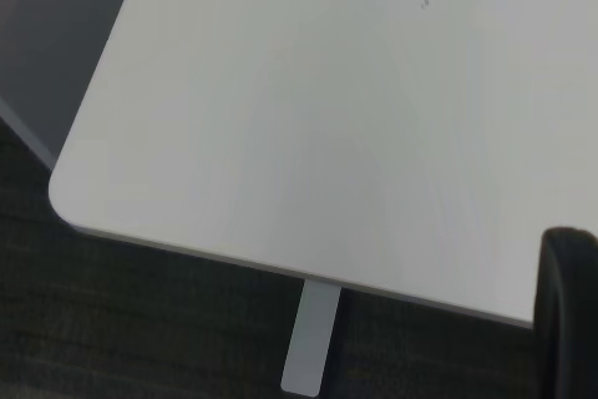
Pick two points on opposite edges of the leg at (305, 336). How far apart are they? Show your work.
Actual size ≈ 6.7 cm
Endpoints: (292, 334), (329, 342)
Size in pixels = √((329 - 292)² + (342 - 334)²) = 38 px
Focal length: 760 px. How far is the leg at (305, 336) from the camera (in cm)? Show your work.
Depth = focal length · actual size / size in pixels = 760 · 6.7 / 38 = 134.0 cm
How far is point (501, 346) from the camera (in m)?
1.377
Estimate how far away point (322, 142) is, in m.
0.517
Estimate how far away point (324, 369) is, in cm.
136.3
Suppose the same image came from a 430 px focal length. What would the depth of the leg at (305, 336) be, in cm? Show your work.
Depth = focal length · actual size / size in pixels = 430 · 6.7 / 38 = 75.8 cm
